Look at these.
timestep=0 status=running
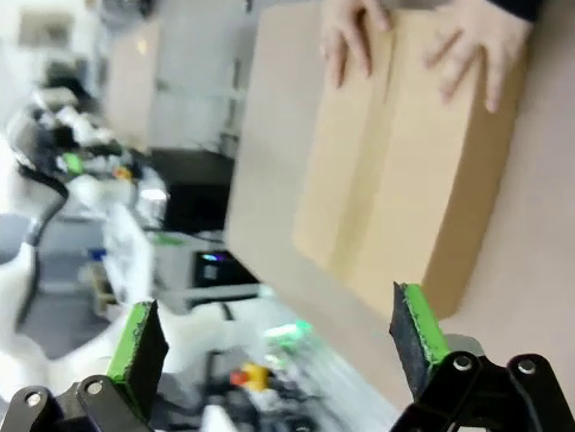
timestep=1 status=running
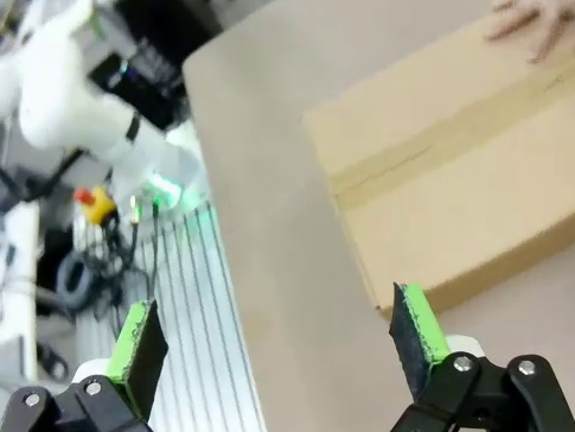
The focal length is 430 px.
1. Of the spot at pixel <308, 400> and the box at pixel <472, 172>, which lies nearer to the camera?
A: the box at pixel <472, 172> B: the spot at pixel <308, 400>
A: the box at pixel <472, 172>
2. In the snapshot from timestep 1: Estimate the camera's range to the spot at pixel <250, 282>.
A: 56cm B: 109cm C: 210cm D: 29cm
A: 56cm
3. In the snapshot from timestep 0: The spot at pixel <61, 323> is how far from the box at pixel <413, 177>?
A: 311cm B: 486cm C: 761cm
B: 486cm
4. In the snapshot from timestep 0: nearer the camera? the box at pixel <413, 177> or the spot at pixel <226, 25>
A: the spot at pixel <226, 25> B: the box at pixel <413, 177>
B: the box at pixel <413, 177>
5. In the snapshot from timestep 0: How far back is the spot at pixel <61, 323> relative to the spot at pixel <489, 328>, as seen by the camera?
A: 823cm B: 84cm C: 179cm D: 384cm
D: 384cm
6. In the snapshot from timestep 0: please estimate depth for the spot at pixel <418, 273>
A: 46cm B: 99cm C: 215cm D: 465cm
A: 46cm
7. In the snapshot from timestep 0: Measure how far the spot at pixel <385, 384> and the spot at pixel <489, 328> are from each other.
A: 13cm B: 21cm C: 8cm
B: 21cm
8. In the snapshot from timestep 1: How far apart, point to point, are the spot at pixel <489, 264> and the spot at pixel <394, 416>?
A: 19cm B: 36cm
A: 19cm
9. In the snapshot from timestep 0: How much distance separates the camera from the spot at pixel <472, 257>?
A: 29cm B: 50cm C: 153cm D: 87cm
B: 50cm
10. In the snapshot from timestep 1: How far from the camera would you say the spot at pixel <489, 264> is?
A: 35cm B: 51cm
A: 35cm
